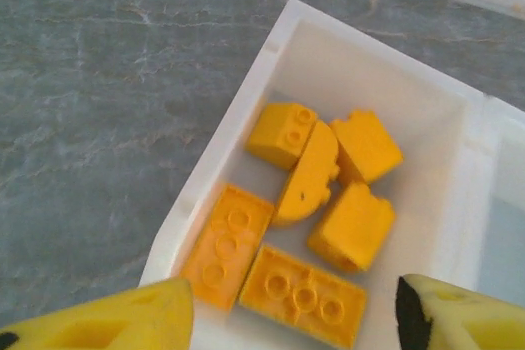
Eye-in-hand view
In the left-right direction, the small yellow lego seen at (349, 235) is displaced from the claw by 3 cm right.
The camera's distance to the small yellow lego seen at (349, 235) comes out to 21 cm.
Looking through the camera, the yellow-orange lego seen at (287, 290) is about 21 cm away.
Right now, the curved yellow lego seen at (305, 191) is 13 cm from the gripper tips.
